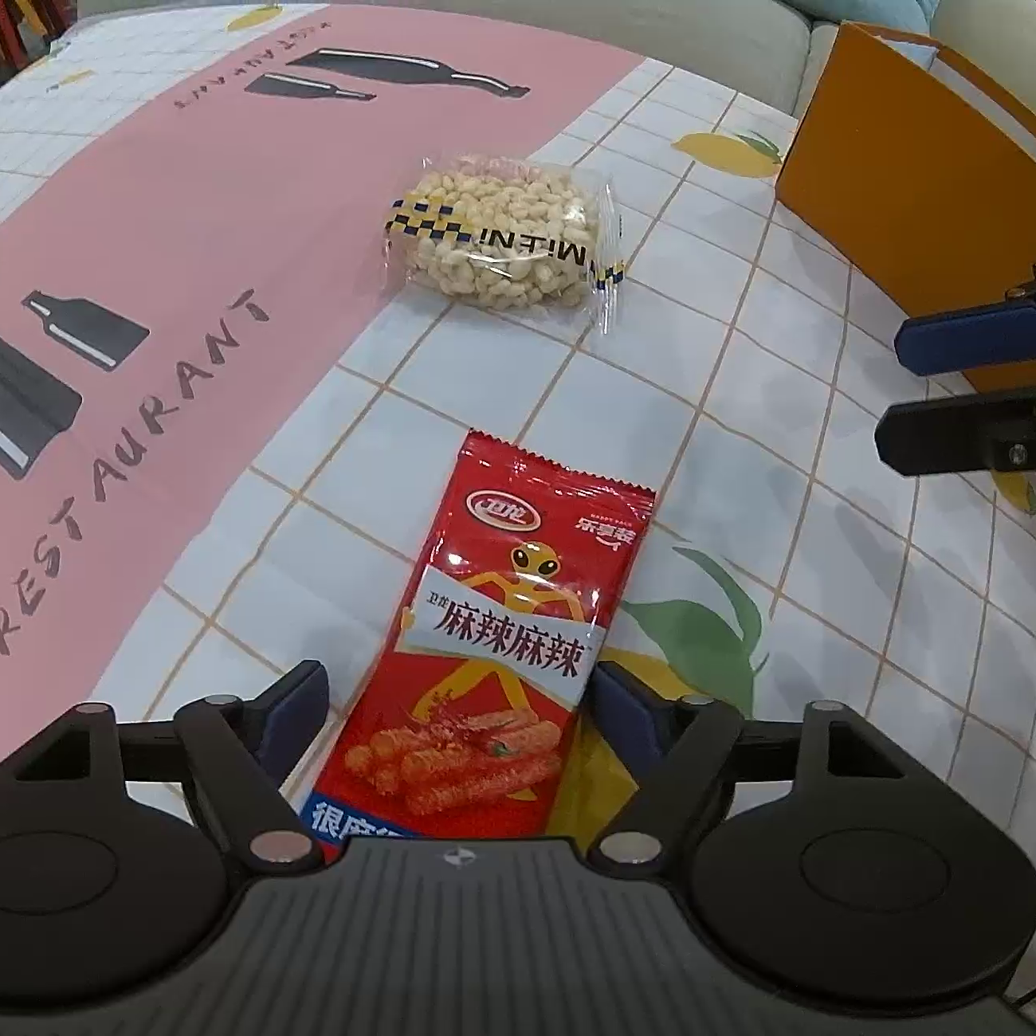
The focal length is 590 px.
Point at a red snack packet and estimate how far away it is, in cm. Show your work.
Location: (452, 743)
Opposite edges: (389, 634), (579, 698)
Apparent size = sqrt((579 - 389)**2 + (698 - 634)**2) = 200 px
True size ~ 5.1 cm
Distance = focal length * true size / apparent size = 590 * 5.1 / 200 = 15.0 cm
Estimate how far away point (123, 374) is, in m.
0.197
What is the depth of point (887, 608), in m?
0.163
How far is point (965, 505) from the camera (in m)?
0.177
